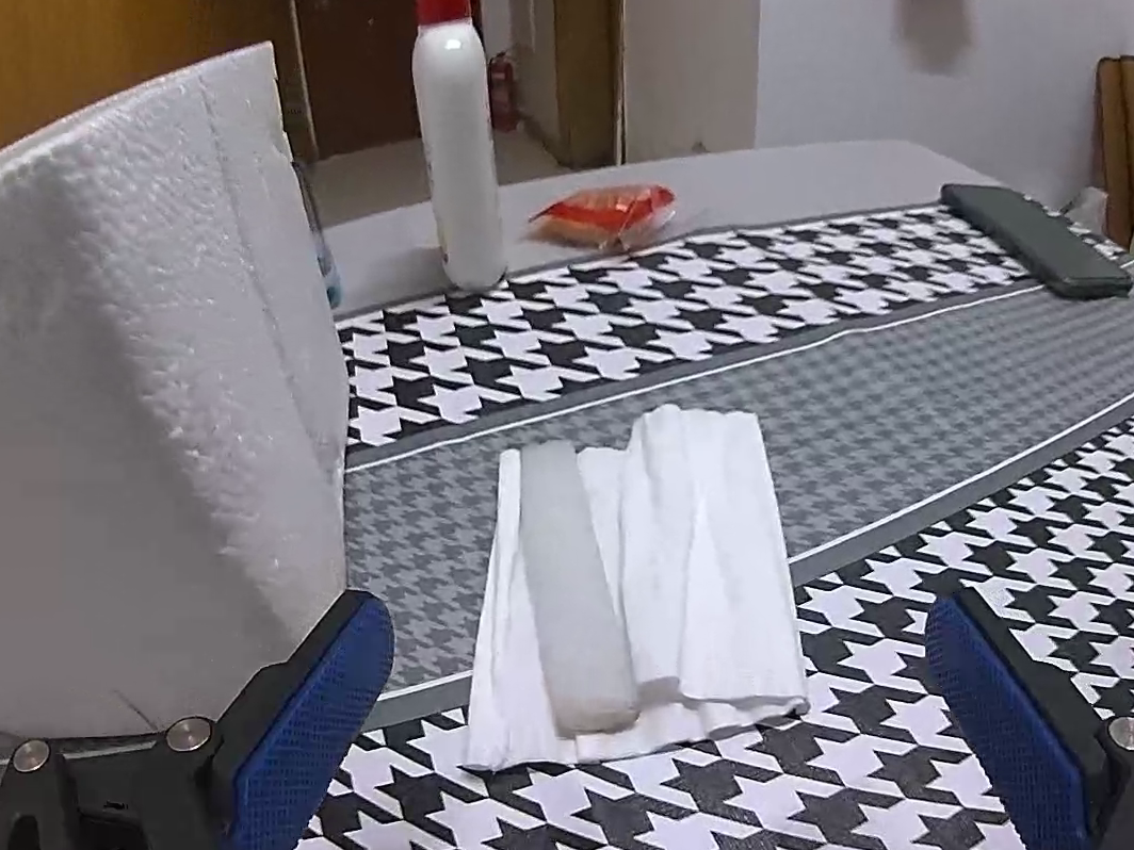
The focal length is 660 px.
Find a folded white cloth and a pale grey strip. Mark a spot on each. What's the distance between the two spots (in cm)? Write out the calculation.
Folded white cloth: pixel (653, 579), depth ≈ 18.8 cm
Pale grey strip: pixel (569, 590), depth ≈ 18.6 cm
Difference across the image ≈ 2.5 cm
Depth difference = 18.8 - 18.6 = 0.2 cm
Straight-line distance = √(difference across the image² + depth difference²) = √(2.5² + 0.2²) = 2.5 cm
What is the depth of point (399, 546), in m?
0.21
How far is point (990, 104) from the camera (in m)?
1.54
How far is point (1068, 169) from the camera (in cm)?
180.7
